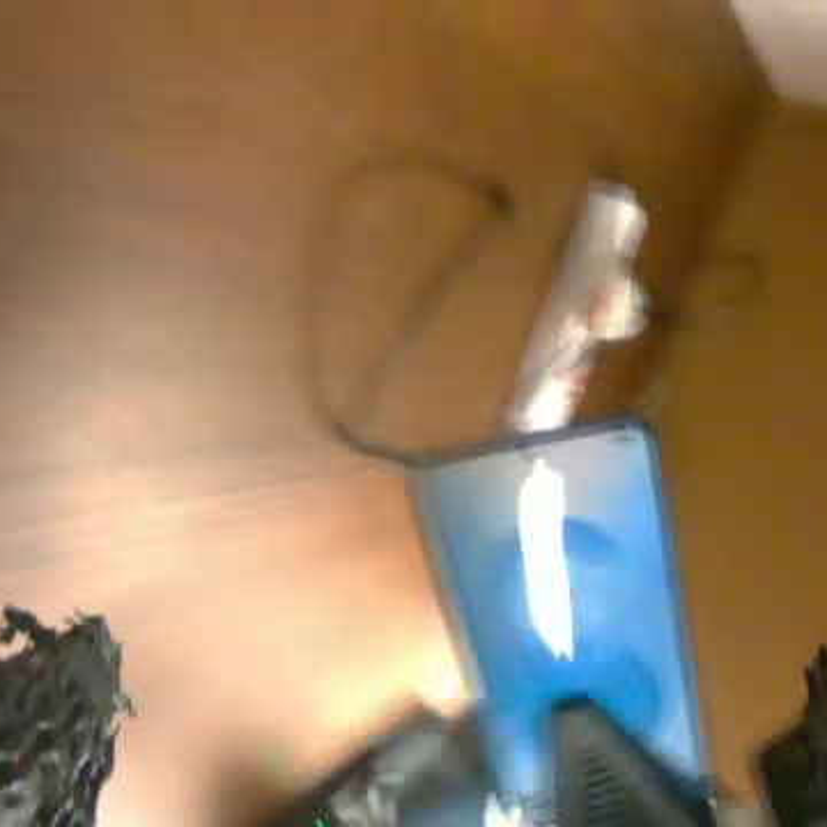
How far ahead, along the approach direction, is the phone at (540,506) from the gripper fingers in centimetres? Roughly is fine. 13 cm.
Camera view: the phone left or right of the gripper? Right.
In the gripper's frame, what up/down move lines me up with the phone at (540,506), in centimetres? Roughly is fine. Down 6 cm.
